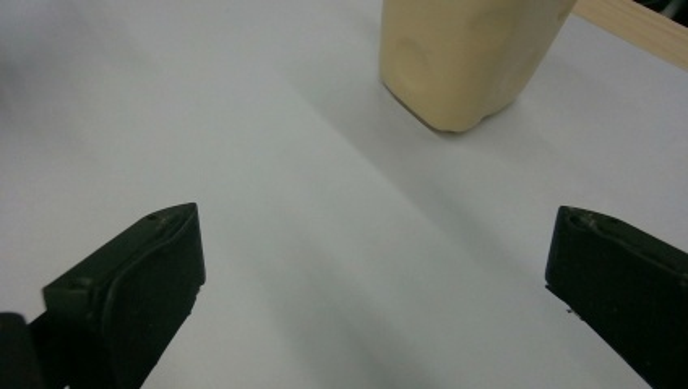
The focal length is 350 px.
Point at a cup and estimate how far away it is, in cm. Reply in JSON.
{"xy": [466, 55], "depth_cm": 17.4}
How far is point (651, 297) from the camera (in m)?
0.066
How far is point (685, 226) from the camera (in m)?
0.200
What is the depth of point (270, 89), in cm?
25.9
